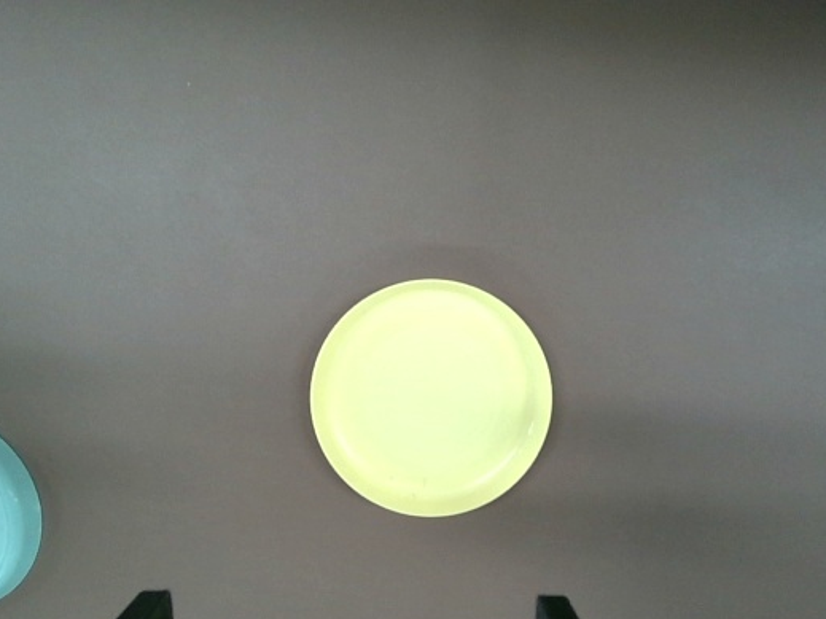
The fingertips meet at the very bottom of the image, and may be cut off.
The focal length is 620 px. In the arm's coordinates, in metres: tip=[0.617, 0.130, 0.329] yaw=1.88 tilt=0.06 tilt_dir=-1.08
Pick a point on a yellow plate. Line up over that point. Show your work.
Yellow plate: pixel (432, 390)
Spot straight below the gripper: (407, 408)
Offset right in the picture ≈ 0.020 m
Offset up in the picture ≈ 0.014 m
Picture right, in the arm's axes = (cos(yaw), sin(yaw)) = (cos(1.88), sin(1.88)) = (-0.304, 0.953)
Picture up, in the arm's axes = (-sin(yaw), cos(yaw)) = (-0.953, -0.304)
Move = offset right · picture right + offset up · picture up = 0.020 · (-0.304, 0.953) + 0.014 · (-0.953, -0.304) = (-0.019, 0.015) m
Target = tip + move = (0.617, 0.130) + (-0.019, 0.015) = (0.598, 0.145) m
Length of the move = √((-0.019)² + 0.015²) = 0.024 m
Lined up already (within 0.02 m)? 0.024 ≥ 0.02, so no
